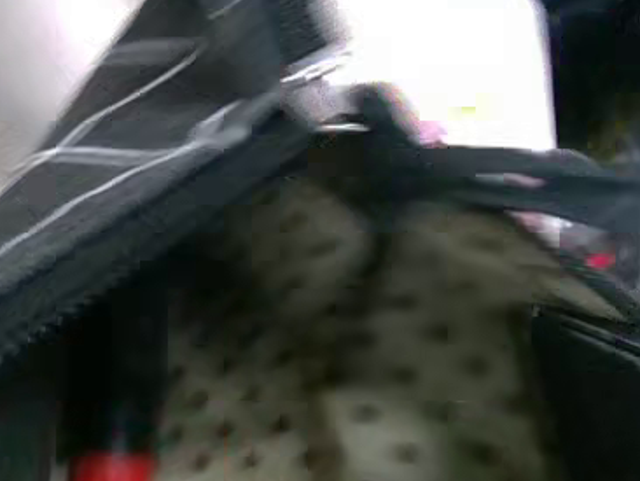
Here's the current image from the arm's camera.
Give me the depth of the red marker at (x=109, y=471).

~95 mm.

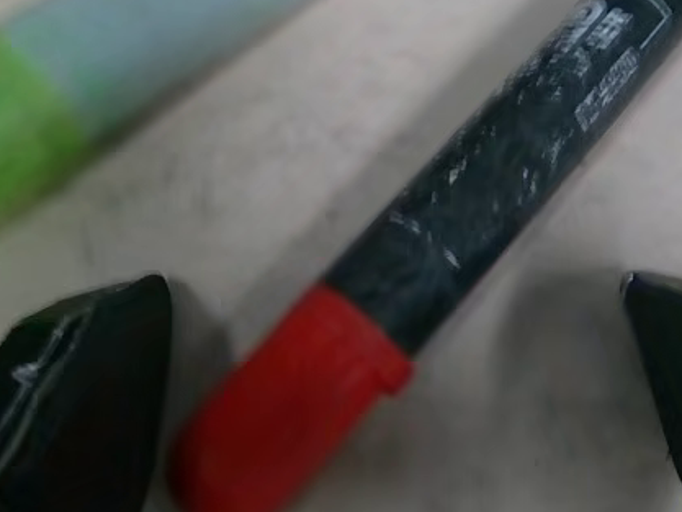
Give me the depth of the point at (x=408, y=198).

~93 mm.

